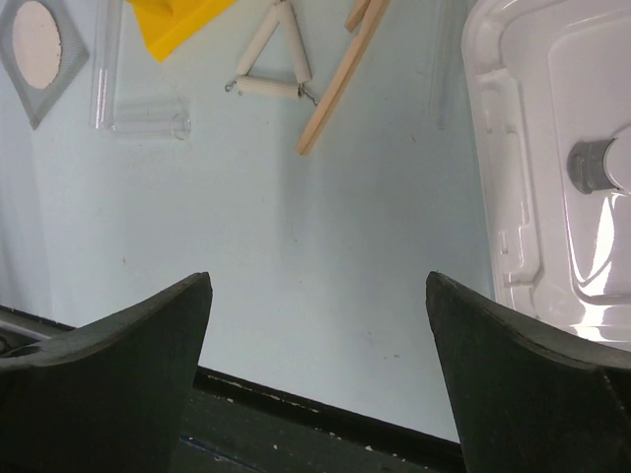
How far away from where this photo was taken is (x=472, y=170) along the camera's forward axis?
241mm

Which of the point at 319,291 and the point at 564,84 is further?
the point at 319,291

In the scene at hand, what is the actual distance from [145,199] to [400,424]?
11.89 inches

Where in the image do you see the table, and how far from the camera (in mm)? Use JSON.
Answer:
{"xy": [317, 297], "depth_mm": 304}

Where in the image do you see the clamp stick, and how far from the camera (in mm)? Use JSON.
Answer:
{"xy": [340, 80], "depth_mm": 259}

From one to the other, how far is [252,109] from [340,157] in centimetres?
8.4

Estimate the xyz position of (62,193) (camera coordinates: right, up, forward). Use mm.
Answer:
(-289, 51, 428)

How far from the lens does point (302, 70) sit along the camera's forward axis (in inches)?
10.71

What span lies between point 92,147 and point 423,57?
1.108ft

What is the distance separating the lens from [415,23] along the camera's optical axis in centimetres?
24.3

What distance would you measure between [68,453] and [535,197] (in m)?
0.238

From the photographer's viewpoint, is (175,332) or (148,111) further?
(148,111)

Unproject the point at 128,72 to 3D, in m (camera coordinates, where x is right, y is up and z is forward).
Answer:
(-0.179, 0.156, 0.357)

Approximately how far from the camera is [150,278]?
1.263 feet

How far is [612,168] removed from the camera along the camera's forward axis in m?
0.205

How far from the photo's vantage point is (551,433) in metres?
0.069

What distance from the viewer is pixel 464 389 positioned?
110 millimetres

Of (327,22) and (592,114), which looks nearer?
(592,114)

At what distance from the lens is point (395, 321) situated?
0.913 feet
